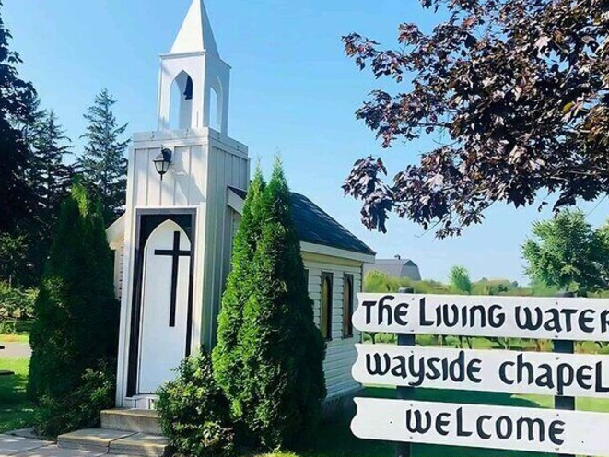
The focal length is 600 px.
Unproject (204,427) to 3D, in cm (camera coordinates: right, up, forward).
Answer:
(-121, -243, 738)

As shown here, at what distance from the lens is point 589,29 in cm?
508

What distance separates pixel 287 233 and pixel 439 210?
2.60m

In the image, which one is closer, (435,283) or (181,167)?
(435,283)

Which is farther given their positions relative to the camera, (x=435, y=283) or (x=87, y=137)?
(x=87, y=137)

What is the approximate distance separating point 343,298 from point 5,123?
26.9 feet

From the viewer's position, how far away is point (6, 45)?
1389 centimetres

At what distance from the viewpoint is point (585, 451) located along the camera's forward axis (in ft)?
12.9

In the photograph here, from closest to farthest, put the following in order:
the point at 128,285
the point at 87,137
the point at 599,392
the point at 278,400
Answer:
the point at 599,392 < the point at 278,400 < the point at 128,285 < the point at 87,137

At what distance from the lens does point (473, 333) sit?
4.27 m

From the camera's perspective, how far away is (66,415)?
837 cm

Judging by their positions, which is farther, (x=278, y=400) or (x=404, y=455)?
(x=278, y=400)

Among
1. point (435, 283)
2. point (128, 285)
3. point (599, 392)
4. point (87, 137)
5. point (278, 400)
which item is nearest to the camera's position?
point (599, 392)

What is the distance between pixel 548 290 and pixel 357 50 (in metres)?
3.28

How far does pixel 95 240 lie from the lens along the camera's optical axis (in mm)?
9754

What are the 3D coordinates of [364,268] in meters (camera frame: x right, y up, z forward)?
(1.27, -0.85, 12.60)

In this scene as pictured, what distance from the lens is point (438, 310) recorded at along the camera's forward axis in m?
4.40

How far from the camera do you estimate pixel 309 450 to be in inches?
297

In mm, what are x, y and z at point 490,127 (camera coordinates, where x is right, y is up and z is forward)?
(1582, 858, 5013)

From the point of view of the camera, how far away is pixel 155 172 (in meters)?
8.72

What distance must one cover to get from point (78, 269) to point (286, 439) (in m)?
4.27

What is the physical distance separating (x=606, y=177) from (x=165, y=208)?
576 centimetres

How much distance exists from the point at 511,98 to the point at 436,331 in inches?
85.5
